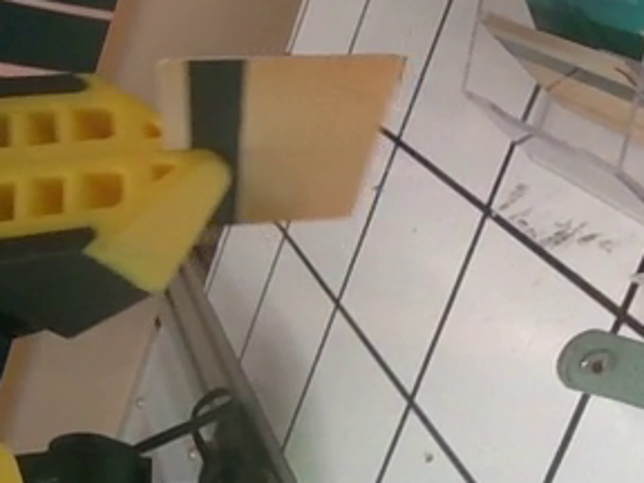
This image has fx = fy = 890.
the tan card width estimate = 0.048 m
